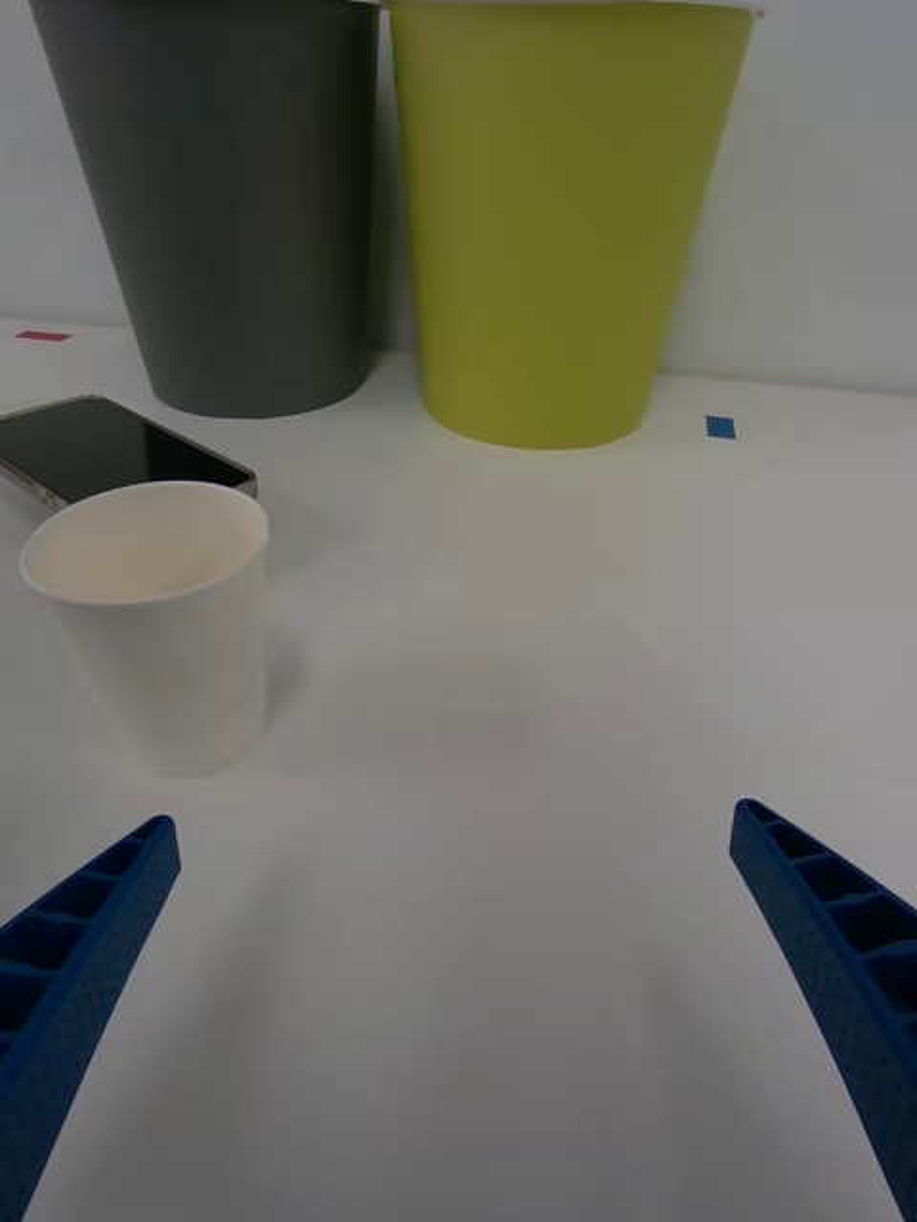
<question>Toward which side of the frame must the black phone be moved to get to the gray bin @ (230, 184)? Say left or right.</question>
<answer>right</answer>
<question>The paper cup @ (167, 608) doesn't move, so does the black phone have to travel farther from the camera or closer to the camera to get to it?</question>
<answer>closer</answer>
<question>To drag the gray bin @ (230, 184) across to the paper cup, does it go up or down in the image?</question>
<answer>down</answer>
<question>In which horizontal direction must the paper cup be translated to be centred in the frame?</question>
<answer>right</answer>
